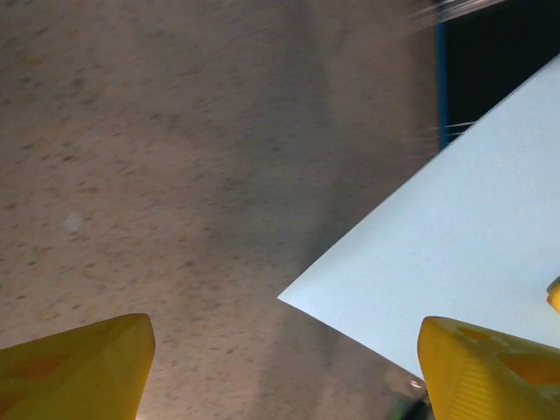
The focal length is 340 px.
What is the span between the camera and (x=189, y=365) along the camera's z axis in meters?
0.216

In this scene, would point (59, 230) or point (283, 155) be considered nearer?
point (59, 230)

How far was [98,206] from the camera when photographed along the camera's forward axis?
0.177 meters

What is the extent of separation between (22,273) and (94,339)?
106mm

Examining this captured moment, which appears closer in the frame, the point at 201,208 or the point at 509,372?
the point at 509,372

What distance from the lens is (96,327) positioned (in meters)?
0.081

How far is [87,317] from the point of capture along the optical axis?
17.1 cm

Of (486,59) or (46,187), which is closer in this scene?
(46,187)

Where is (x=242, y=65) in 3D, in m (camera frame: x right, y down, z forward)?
(-0.028, -0.110, 0.259)

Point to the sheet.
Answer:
[456, 254]

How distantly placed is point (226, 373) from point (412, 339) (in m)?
0.129

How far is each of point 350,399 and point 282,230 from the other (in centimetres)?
22.3

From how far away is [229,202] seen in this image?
0.246 meters

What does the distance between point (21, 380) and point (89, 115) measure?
0.147 meters

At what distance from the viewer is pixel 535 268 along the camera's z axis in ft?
0.597

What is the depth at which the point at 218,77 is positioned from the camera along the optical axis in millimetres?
240

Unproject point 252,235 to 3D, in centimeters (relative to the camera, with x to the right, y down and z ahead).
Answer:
(-2.1, 2.0, 26.3)

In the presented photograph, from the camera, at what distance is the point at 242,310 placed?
0.833 feet
